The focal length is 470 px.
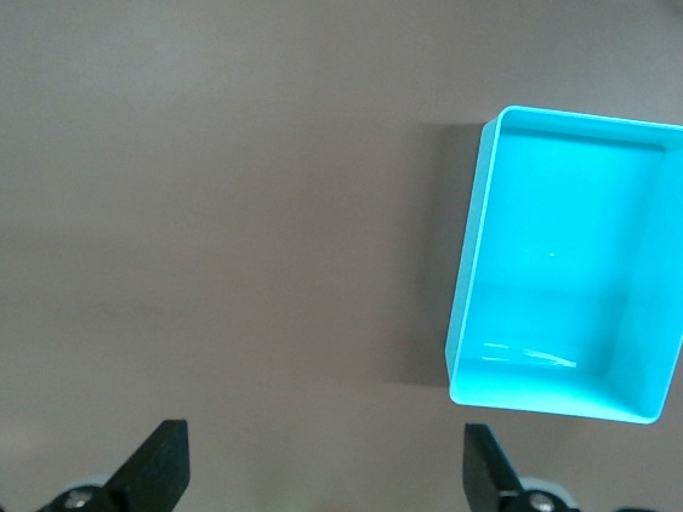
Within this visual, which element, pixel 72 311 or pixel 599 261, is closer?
pixel 599 261

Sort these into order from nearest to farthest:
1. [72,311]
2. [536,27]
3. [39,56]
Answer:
[536,27] < [39,56] < [72,311]

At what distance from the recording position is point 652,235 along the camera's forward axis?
54.8 cm

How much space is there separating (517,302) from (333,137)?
1.015 feet

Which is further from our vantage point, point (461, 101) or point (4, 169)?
point (4, 169)

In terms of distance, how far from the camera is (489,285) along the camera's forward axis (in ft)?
1.923

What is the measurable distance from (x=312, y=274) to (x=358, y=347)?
11.4 centimetres

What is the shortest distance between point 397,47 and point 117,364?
537mm

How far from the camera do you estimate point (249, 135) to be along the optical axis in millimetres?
558

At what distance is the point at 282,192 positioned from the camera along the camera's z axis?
22.50 inches

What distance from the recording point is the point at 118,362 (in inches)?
25.02

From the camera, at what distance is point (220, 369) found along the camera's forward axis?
631 millimetres

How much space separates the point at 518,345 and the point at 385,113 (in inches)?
13.39

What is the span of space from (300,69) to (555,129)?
29.9 cm

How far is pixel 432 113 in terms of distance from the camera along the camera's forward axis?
54.1cm

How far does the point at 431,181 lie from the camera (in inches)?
22.03

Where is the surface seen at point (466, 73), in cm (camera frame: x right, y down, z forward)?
(14.2, -20.8, 52.9)

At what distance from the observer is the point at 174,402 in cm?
64.6

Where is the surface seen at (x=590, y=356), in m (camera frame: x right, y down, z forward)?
(0.328, 0.132, 0.601)

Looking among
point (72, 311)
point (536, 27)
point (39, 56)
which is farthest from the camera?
point (72, 311)

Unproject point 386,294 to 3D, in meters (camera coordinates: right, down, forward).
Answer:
(0.057, 0.049, 0.595)

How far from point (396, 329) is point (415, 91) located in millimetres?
292

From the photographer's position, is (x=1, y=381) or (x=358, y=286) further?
(x=1, y=381)
